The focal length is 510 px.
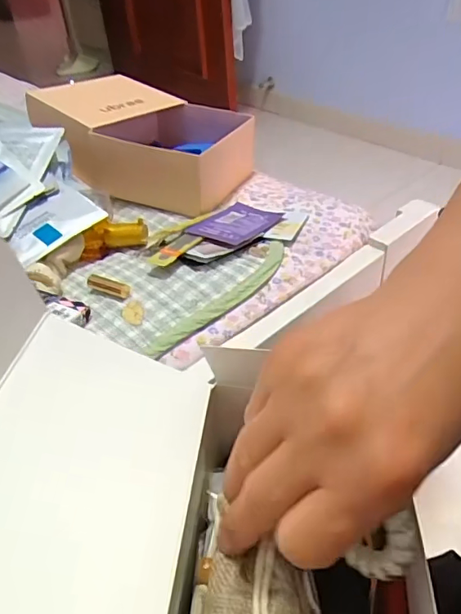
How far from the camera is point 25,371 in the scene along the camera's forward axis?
24.5cm

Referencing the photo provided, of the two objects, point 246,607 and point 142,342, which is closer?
point 246,607

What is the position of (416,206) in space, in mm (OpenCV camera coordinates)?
(209, -113, 560)

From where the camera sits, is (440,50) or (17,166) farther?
(440,50)

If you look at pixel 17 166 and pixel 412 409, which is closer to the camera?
pixel 412 409

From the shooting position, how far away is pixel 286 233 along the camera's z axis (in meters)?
0.514

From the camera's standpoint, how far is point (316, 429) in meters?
0.174

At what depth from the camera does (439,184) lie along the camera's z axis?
176.0 cm

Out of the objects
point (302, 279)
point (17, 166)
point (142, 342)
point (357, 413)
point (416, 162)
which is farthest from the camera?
point (416, 162)

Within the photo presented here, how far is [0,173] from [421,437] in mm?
503

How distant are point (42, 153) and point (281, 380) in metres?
0.486

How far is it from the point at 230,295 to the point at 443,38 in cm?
89.1

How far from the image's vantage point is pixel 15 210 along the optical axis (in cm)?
51.0

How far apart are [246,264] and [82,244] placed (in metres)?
0.167

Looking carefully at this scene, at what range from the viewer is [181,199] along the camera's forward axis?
0.623 meters

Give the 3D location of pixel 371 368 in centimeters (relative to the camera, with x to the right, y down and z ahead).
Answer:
(5.0, 2.2, 18.2)

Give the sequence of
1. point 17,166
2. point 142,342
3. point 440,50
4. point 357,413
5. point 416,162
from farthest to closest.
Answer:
point 416,162 → point 440,50 → point 17,166 → point 142,342 → point 357,413

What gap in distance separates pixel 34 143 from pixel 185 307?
28.5 cm

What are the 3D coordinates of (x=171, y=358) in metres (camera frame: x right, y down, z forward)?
(-0.048, 0.042, 0.416)

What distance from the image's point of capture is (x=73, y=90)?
2.147 ft

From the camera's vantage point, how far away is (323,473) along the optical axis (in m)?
0.172

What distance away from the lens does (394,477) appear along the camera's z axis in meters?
0.164

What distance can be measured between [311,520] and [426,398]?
0.058 m
